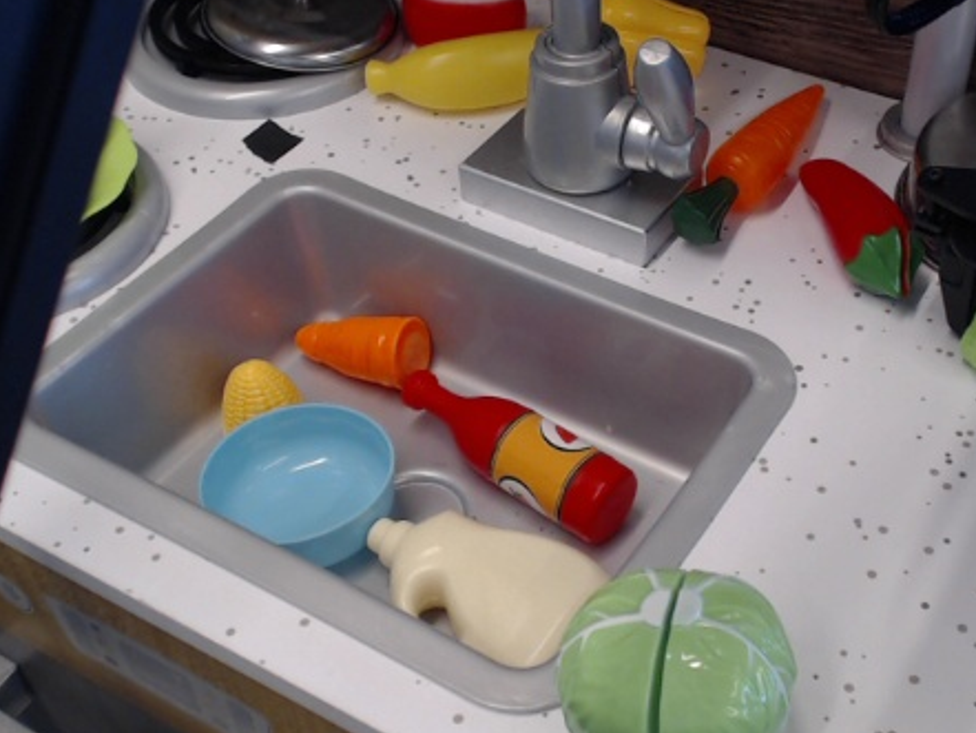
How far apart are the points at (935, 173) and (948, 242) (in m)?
0.024
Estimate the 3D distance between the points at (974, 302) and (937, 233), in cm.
3.0
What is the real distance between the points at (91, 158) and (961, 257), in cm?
36.7
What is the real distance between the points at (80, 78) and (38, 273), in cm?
2.4
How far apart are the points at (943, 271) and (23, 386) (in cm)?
37.5
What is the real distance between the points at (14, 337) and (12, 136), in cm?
2.5
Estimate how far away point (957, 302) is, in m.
0.493
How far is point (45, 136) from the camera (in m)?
0.146
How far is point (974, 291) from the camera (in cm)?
48.7
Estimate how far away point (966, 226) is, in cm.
47.3
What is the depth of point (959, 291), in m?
0.487
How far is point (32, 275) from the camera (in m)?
0.154
